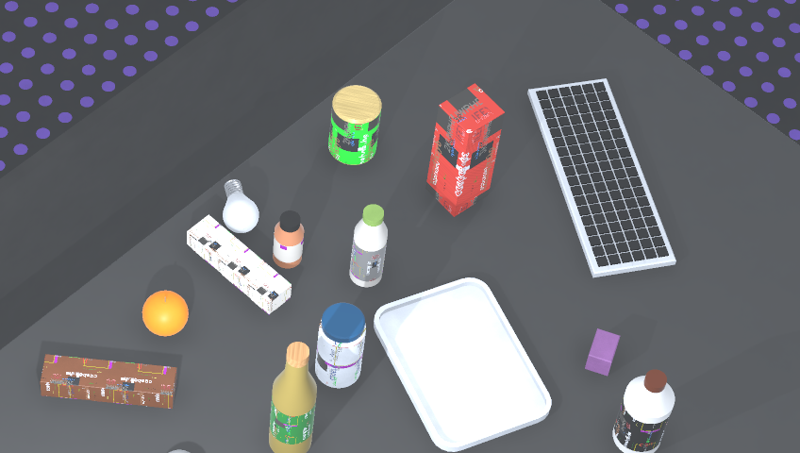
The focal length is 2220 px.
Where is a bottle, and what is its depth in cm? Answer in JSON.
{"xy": [369, 247], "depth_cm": 318.2}
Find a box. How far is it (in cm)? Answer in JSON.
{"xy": [464, 149], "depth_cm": 321.9}
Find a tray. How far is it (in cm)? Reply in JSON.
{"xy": [461, 364], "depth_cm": 319.6}
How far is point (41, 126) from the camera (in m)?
4.174
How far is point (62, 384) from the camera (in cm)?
308.1
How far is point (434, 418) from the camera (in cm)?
313.9
